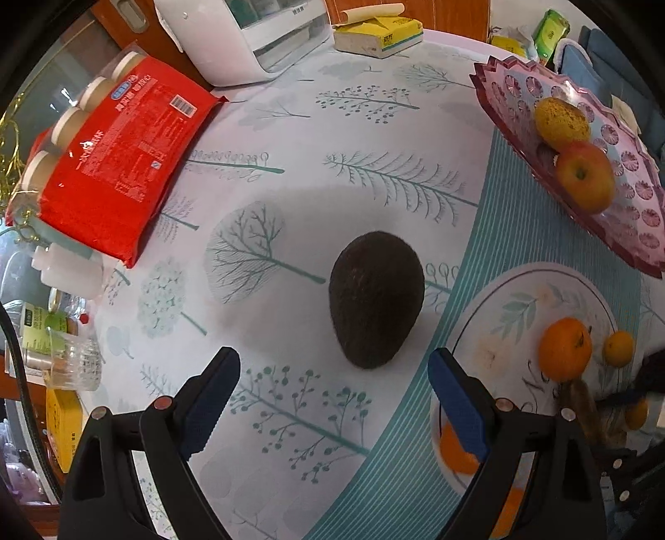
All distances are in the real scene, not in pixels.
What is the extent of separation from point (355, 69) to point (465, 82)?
6.30 inches

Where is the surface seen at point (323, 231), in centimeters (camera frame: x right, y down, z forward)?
(-0.6, -4.1, 20.4)

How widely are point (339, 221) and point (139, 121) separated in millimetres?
284

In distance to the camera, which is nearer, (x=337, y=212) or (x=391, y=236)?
(x=391, y=236)

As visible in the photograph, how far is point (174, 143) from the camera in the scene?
25.0 cm

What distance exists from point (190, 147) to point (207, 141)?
0.115 ft

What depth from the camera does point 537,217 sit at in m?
0.165

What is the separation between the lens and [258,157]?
9.90 inches

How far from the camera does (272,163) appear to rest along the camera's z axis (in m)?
0.243

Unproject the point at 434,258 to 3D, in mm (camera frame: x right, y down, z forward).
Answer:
(76, -17, 177)

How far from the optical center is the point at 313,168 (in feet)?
0.746

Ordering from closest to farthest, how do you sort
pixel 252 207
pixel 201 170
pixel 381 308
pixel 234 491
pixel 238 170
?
pixel 381 308 < pixel 234 491 < pixel 252 207 < pixel 238 170 < pixel 201 170

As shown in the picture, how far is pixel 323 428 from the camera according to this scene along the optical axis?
0.158 metres

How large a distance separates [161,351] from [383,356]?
8.32 inches

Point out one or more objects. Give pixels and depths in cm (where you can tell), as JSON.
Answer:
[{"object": "tree-printed tablecloth", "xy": [291, 137], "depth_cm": 25.0}, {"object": "pink patterned fruit tray", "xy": [520, 83]}, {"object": "white floral plate", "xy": [515, 291], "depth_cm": 15.5}, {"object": "yellow fruit", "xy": [561, 123]}, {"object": "apple", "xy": [586, 177]}]

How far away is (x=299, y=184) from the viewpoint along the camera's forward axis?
0.225 meters

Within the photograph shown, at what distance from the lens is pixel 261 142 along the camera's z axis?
260 mm

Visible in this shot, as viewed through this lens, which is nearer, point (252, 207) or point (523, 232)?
point (523, 232)
